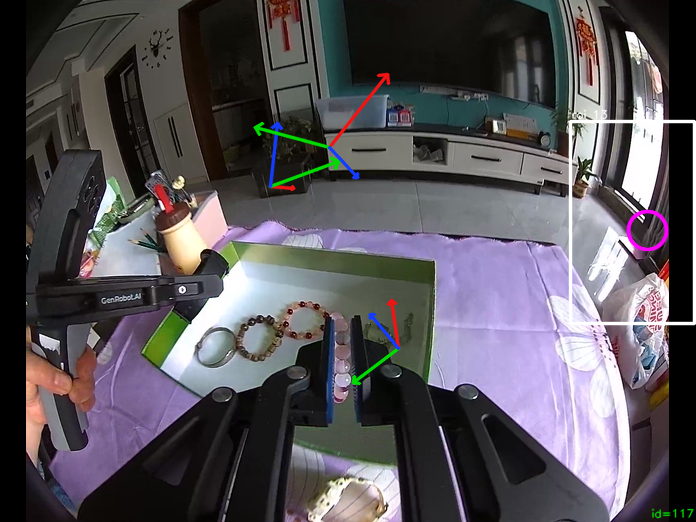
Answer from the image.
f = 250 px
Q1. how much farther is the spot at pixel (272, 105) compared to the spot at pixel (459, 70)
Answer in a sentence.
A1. It's 45.7 cm deeper.

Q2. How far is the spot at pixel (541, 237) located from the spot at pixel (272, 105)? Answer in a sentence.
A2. I'd say 217.7 cm.

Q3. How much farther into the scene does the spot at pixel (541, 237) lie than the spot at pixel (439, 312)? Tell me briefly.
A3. Close to 79.8 cm.

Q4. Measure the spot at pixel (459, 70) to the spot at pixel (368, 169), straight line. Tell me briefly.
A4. Just about 107.2 cm.

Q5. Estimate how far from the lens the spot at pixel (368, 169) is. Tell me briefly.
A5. 166.1 cm, roughly.

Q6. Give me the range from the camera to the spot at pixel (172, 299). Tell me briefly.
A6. 13.7 cm or so.

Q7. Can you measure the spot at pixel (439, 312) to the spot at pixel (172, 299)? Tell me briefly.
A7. 28.3 cm or so.

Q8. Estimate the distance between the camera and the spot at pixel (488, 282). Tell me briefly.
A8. Roughly 31.5 cm from the viewpoint.

